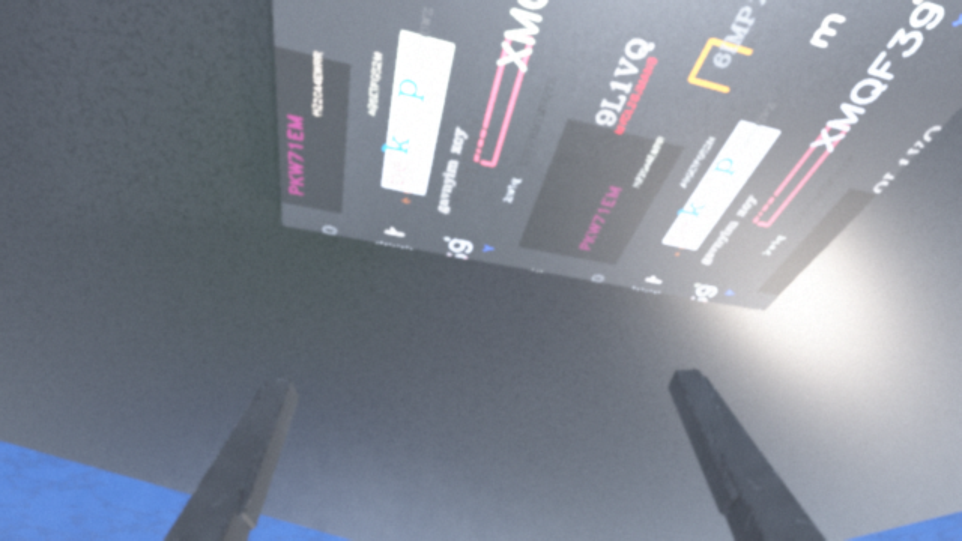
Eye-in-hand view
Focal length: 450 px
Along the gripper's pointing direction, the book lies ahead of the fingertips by 9 cm.
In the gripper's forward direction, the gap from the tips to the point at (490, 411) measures 11 cm.
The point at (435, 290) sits 13 cm from the gripper's fingertips.
